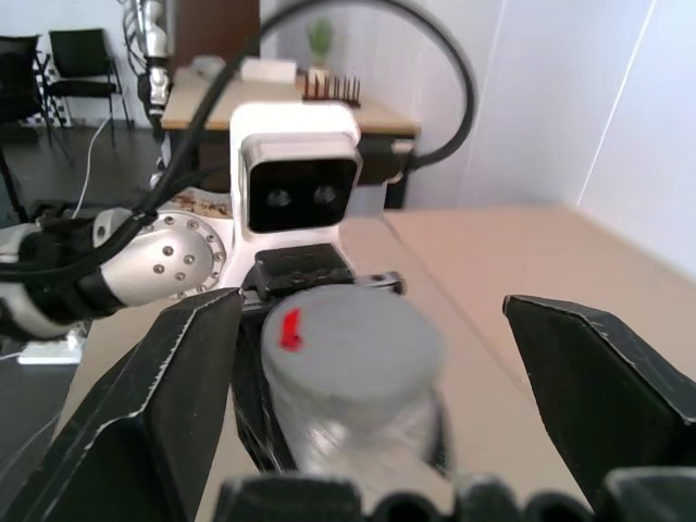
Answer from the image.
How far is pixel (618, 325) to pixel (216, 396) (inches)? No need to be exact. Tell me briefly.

Just about 3 inches.

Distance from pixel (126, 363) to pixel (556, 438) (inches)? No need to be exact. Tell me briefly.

Looks like 3 inches.

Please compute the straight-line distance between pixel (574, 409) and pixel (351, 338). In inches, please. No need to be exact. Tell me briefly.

It's about 2 inches.

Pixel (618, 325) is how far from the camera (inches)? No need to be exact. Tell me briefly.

3 inches from the camera.

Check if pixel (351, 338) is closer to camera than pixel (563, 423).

no

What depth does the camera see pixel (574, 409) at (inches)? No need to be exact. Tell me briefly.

Its depth is about 3 inches.

